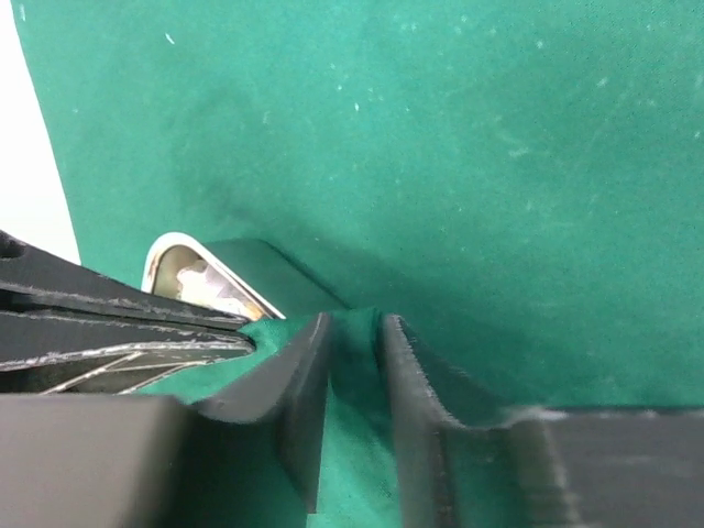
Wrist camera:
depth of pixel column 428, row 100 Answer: 16.3 centimeters
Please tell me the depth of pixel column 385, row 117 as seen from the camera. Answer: 17.4 centimeters
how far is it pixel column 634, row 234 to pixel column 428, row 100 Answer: 8.5 centimeters
